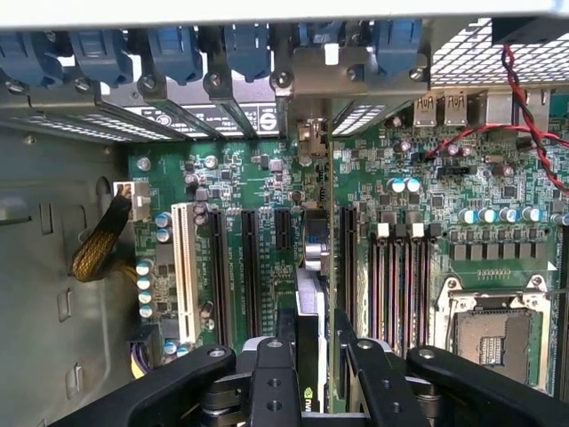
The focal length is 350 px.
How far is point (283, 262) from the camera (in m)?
0.223
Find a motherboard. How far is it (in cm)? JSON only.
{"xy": [443, 257], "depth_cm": 22.3}
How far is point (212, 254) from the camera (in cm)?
21.9
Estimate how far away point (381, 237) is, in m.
0.204
